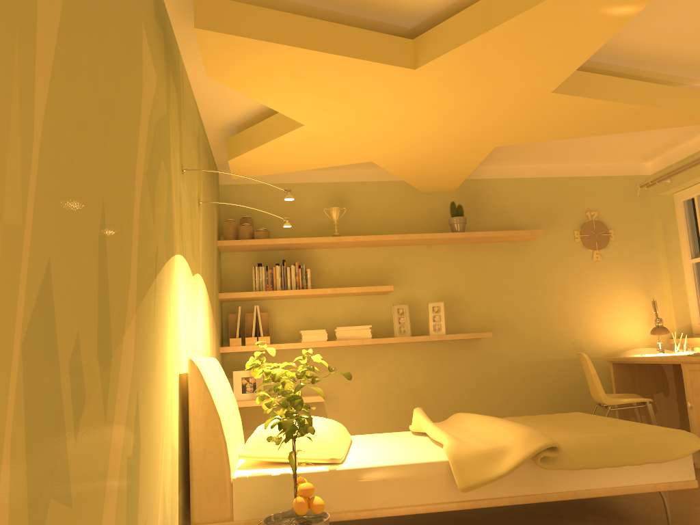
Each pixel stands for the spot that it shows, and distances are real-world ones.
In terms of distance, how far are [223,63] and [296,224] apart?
2.41m

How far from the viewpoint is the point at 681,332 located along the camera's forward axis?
5.17 meters

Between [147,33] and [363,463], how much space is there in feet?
6.45

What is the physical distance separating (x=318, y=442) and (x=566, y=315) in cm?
310

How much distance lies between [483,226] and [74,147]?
422 centimetres

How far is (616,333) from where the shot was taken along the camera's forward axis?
516 cm

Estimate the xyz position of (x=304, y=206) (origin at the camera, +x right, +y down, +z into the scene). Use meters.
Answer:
(-0.38, -0.47, 5.02)

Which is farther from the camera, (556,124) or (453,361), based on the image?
(453,361)

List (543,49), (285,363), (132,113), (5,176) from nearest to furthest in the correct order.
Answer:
1. (5,176)
2. (132,113)
3. (285,363)
4. (543,49)

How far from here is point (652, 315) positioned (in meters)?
5.22

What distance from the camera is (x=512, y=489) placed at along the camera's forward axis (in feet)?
8.79

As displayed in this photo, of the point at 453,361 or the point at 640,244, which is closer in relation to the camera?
the point at 453,361

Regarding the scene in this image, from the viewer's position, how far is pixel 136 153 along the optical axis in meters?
1.93

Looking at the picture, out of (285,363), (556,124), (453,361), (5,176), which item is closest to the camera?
(5,176)

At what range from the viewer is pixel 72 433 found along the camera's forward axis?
4.06 feet

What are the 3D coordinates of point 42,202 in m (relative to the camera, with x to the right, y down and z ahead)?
(-0.57, -0.11, 1.13)

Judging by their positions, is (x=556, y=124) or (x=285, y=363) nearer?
(x=285, y=363)

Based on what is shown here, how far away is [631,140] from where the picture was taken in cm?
477

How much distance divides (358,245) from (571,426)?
7.41ft

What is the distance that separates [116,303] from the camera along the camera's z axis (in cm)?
162

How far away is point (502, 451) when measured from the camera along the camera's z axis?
268cm

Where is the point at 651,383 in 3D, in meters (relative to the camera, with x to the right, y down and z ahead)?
(2.46, 0.99, 4.95)

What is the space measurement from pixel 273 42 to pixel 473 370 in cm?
332
